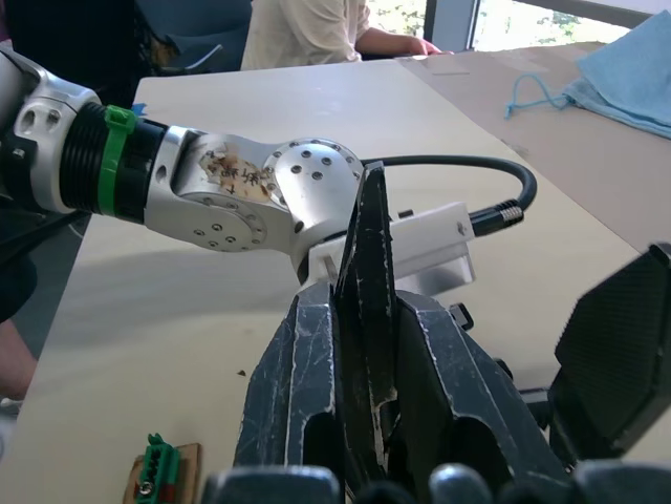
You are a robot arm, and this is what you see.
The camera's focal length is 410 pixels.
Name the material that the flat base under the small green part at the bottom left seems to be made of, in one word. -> Wood
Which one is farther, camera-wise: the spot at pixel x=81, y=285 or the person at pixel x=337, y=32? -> The person at pixel x=337, y=32.
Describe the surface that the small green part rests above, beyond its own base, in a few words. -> A pale, cream-coloured tabletop
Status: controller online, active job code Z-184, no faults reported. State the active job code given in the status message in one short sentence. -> The active job code is Z-184.
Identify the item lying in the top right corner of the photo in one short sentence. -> It is a light blue cloth item with a string.
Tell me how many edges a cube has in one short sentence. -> A cube has twelve edges.
